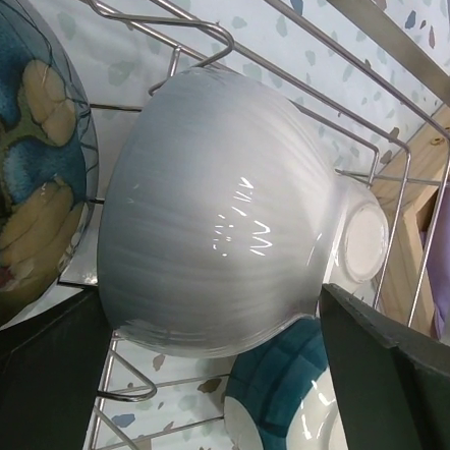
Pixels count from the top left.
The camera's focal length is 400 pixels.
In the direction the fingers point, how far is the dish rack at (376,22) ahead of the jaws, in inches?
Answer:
3.1 inches
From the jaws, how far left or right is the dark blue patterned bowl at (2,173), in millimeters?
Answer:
38 millimeters to the left
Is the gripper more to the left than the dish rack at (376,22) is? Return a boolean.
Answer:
true
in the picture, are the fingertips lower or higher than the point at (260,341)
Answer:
higher
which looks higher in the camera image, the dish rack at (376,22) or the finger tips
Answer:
the dish rack at (376,22)
